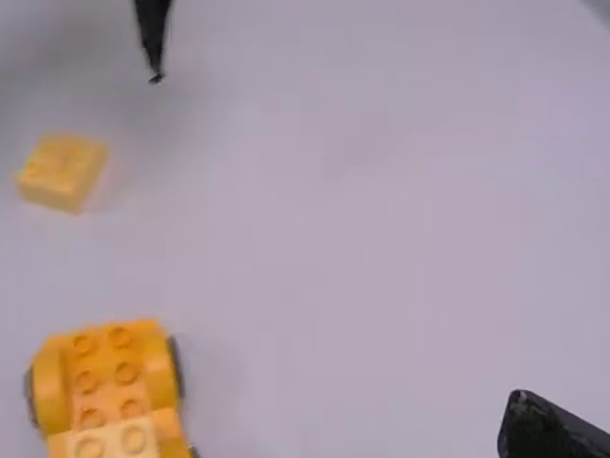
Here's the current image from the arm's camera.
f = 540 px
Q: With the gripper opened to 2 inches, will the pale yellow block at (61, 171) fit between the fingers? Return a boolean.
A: true
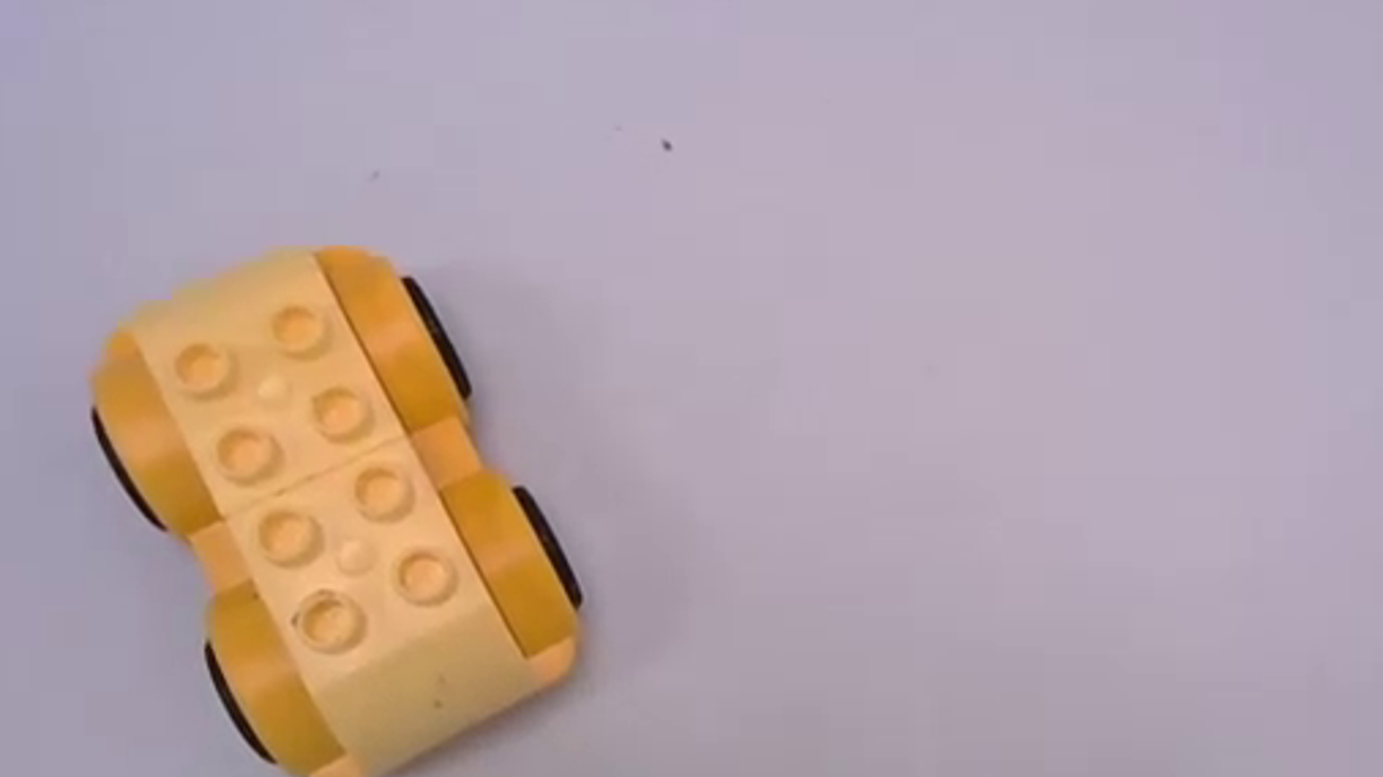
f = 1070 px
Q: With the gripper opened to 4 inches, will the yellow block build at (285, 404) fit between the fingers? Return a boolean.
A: true
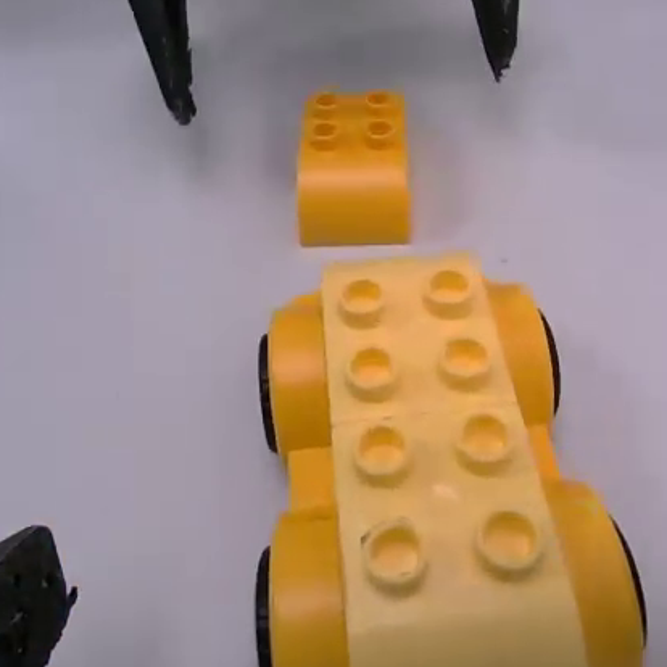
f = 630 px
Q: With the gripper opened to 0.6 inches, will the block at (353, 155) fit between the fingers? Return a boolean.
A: false
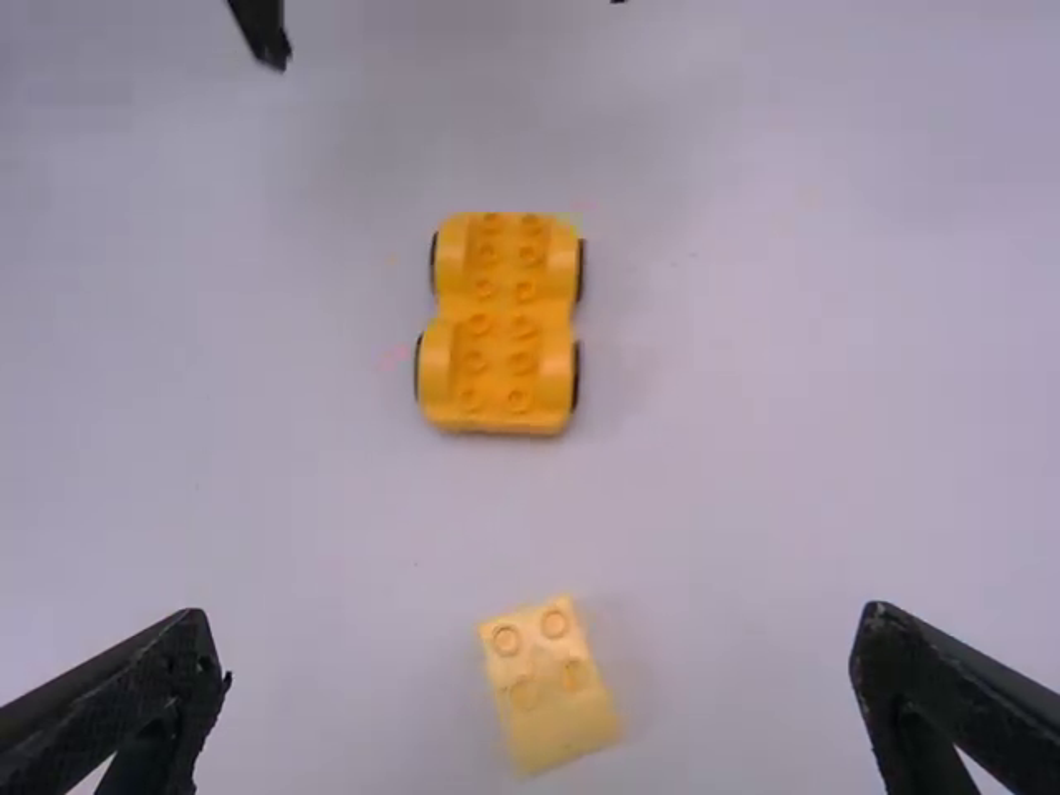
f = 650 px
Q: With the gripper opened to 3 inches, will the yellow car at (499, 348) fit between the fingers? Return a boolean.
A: true
